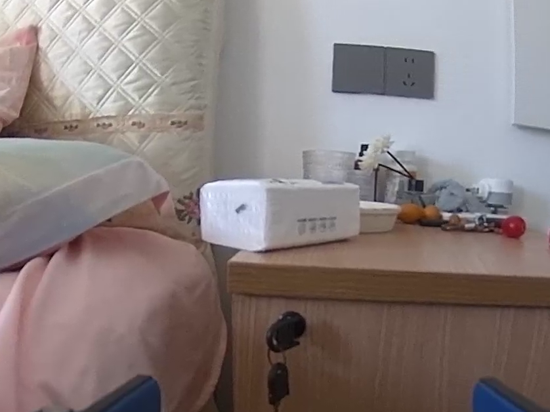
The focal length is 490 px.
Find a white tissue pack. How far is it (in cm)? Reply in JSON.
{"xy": [279, 214], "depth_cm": 40.5}
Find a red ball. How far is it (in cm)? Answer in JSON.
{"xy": [514, 227], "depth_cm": 58.8}
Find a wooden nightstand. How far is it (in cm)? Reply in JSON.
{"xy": [448, 285], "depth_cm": 36.3}
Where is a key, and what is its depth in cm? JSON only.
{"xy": [279, 383], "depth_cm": 36.1}
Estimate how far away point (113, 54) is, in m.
0.617
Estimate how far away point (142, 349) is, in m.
0.377
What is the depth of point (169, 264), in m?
0.521
